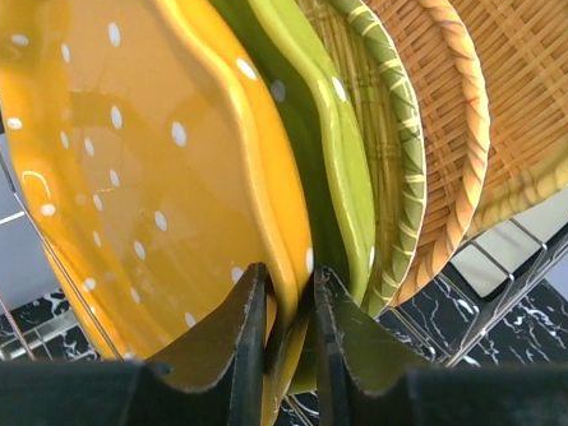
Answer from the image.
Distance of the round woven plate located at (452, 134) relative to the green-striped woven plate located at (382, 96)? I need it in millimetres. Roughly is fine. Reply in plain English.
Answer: approx 40 millimeters
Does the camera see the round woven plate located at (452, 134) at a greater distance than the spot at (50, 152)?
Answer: no
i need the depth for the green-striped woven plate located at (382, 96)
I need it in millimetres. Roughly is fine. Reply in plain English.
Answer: Somewhere near 173 millimeters.
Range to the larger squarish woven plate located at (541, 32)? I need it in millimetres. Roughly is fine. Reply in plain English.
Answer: Estimated at 192 millimeters.
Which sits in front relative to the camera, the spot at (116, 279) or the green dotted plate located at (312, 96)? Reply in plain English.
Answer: The green dotted plate located at (312, 96) is nearer.
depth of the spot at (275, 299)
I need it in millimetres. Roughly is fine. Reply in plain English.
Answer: Its depth is about 136 millimeters.
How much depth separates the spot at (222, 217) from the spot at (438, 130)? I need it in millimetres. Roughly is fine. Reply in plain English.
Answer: Something like 45 millimeters.
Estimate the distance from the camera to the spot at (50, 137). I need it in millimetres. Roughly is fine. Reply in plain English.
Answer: I'd estimate 239 millimeters.
